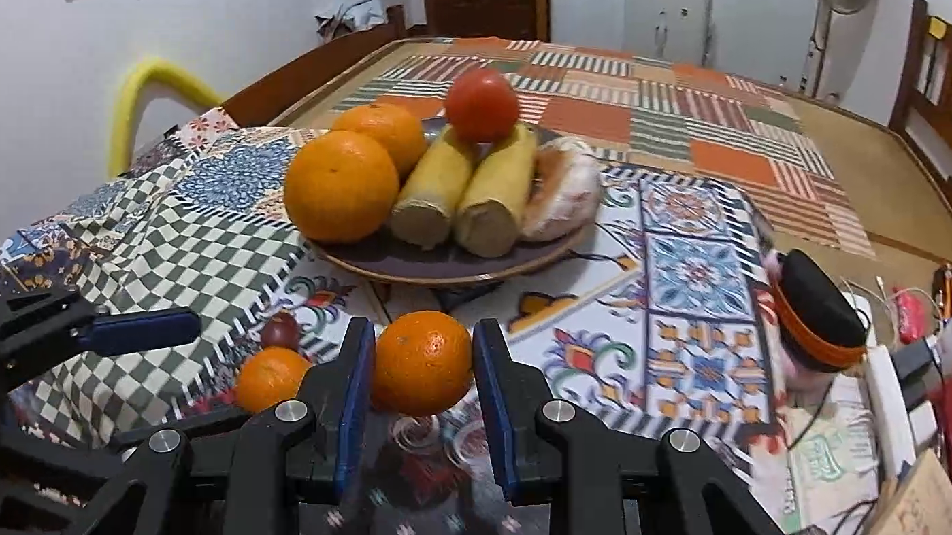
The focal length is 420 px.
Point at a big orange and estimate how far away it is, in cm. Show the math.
Location: (422, 355)
Edges: (417, 416), (430, 310)
Span in pixels = √((430 - 417)² + (416 - 310)²) = 107 px
Real span ≈ 3.2 cm
Distance = focal length × real span / span in pixels = 420 × 3.2 / 107 = 12.6 cm
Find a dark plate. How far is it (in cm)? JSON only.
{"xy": [380, 256], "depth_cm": 23.3}
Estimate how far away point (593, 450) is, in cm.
6.5
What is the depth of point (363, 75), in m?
1.12
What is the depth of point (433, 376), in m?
0.11
